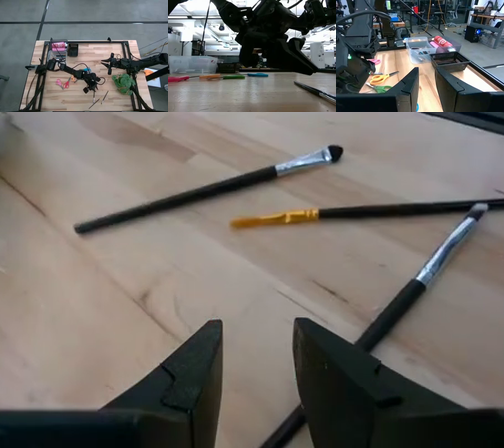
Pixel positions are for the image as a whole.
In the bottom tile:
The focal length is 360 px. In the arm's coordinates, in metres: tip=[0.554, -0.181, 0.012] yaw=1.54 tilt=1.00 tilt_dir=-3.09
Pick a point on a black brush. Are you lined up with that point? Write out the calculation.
Black brush: pixel (202, 192)
Where the gripper would land, going straight down: (262, 365)
Error right in the image ≈ -0.025 m
Error up in the image ≈ 0.093 m
Image right, in the arm's axes = (cos(yaw), sin(yaw)) = (cos(1.54), sin(1.54)) = (0.031, 1.000)
Image up, in the arm's axes = (-sin(yaw), cos(yaw)) = (-1.000, 0.031)
Move = error right × image right + error up × image up = -0.025 × (0.031, 1.000) + 0.093 × (-1.000, 0.031) = (-0.094, -0.022) m
New position = tip + move = (0.554, -0.181) + (-0.094, -0.022) = (0.460, -0.203) m
Length of the move = √((-0.094)² + (-0.022)²) = 0.097 m
Lined up (within 0.02 m)? 0.097 ≥ 0.02, so no
